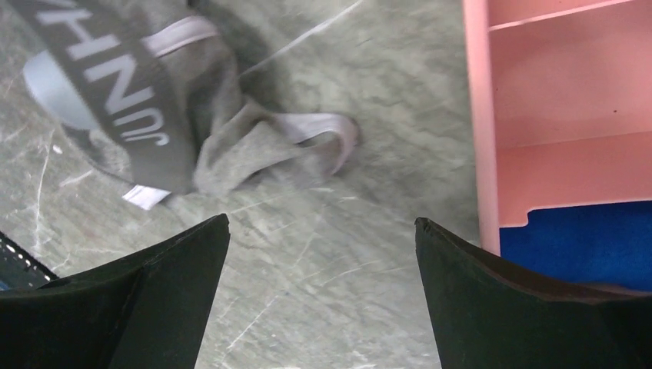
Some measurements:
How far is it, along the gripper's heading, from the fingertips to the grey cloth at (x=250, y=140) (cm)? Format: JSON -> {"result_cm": 3.5}
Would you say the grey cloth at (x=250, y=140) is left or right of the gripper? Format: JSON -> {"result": "left"}
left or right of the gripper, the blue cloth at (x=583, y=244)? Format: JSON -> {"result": "right"}
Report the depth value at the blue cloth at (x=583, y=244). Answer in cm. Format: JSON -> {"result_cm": 16.8}
